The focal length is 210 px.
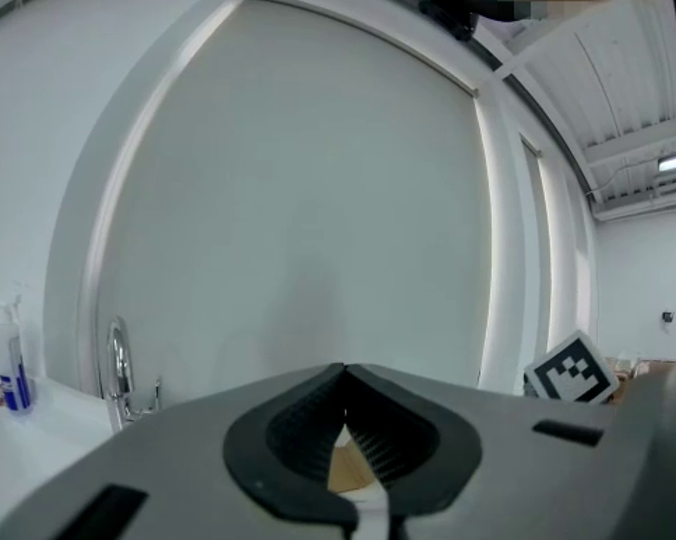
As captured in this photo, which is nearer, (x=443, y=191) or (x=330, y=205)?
(x=330, y=205)

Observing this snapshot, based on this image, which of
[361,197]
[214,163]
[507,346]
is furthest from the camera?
[507,346]

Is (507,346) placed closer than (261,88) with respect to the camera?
No

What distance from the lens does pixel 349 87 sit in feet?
2.309

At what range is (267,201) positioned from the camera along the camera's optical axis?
0.583 m

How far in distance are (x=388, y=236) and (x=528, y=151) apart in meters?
1.784

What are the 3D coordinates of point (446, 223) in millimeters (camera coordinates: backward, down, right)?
(-822, -196, 460)

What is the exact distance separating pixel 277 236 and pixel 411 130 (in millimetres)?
748

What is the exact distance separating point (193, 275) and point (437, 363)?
0.914m

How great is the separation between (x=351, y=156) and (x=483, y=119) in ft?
3.499

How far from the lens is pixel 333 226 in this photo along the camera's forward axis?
64.9cm

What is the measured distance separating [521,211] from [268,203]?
1125mm

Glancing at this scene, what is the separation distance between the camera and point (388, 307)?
27.66 inches

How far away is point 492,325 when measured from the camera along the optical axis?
2.877ft

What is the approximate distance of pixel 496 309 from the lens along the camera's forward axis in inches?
34.31

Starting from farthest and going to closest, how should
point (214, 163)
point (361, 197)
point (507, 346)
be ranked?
point (507, 346) → point (361, 197) → point (214, 163)

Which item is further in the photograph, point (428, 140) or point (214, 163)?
point (428, 140)

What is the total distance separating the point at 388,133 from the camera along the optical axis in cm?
75.0

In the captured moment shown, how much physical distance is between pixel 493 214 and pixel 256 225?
112.9 centimetres

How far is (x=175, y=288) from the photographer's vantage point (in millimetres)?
485

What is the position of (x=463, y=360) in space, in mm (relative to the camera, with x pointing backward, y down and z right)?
(-826, 416, 562)

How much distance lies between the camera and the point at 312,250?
0.623 m

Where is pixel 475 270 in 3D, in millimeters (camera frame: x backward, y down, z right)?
(-876, 2, 642)
